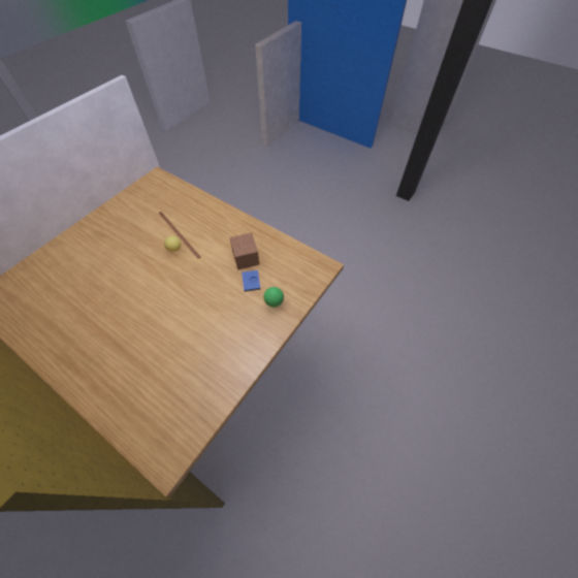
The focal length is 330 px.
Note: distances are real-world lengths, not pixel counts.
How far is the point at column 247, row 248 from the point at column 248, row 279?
9.9 centimeters.
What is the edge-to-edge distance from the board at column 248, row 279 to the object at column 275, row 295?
3.6 centimeters.
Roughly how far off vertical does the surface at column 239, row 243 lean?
90 deg.
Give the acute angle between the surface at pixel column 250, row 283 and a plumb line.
85 deg.
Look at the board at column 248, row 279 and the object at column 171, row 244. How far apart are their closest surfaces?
23.6 centimeters.
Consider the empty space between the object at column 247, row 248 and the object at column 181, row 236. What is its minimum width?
10.7 centimeters.
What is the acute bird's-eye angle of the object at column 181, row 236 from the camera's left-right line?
50 deg.
